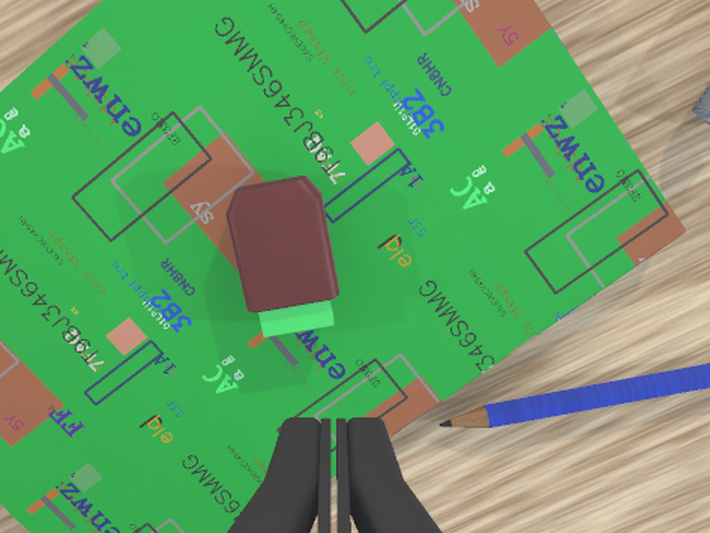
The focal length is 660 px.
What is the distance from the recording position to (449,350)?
22.5 cm

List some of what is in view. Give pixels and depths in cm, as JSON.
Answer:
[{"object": "book", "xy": [128, 171], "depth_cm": 20.6}, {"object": "pencil", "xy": [626, 391], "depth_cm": 23.7}, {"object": "plug", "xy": [284, 254], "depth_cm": 19.7}]

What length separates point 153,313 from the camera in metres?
0.22

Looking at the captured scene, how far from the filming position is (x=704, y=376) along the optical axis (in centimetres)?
23.6

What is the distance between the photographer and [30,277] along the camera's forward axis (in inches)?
8.38

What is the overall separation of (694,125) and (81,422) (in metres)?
0.23

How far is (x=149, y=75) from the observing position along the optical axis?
199 millimetres

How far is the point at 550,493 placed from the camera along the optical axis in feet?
0.84

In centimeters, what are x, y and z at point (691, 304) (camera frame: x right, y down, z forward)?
(11.8, 1.3, 23.9)

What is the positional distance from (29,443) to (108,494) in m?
0.03

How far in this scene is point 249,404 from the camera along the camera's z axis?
22.7 centimetres

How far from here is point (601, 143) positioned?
210 millimetres

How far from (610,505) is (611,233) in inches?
4.38

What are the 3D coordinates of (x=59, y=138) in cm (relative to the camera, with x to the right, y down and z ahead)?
(-9.2, -4.0, 20.2)
